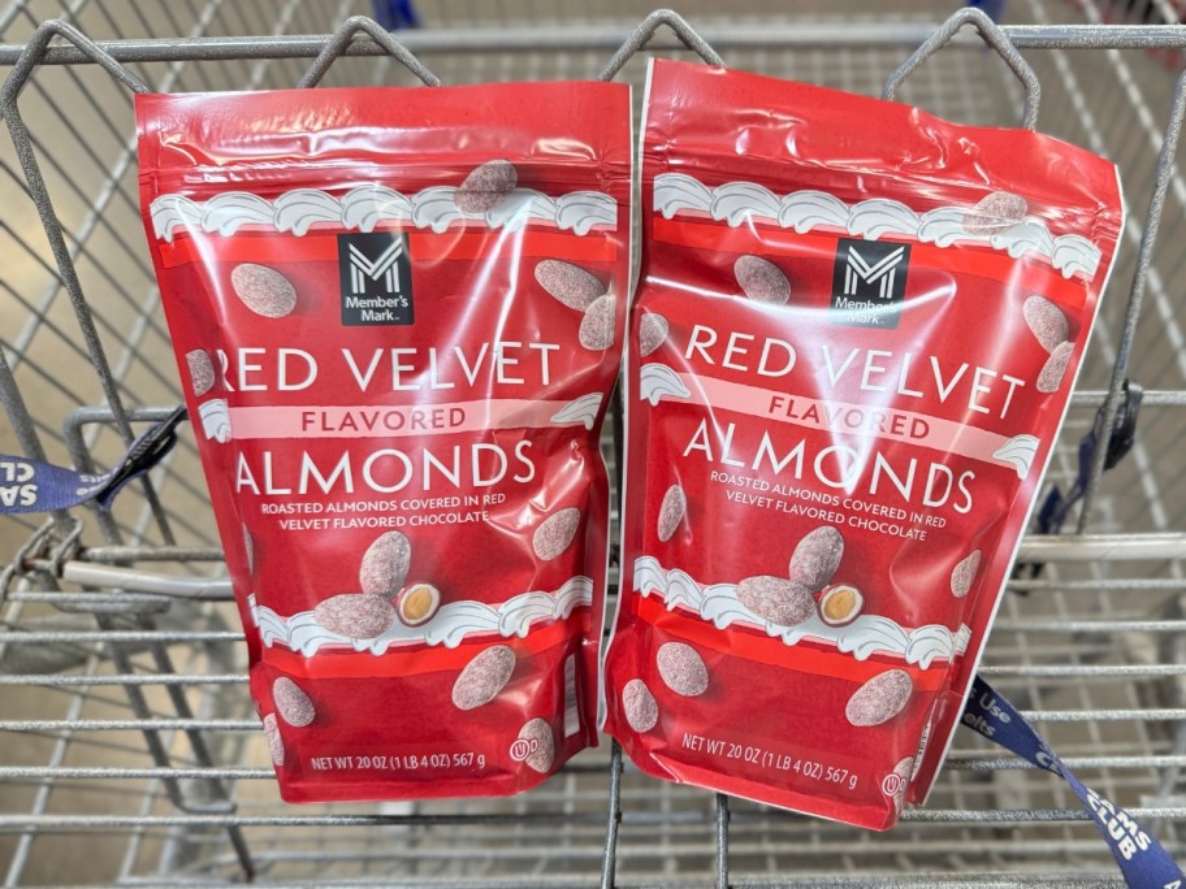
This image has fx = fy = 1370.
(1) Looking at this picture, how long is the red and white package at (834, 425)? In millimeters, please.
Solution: 260 mm
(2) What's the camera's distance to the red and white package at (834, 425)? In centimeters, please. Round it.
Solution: 50 cm
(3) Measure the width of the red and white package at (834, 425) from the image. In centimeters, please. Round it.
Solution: 16 cm
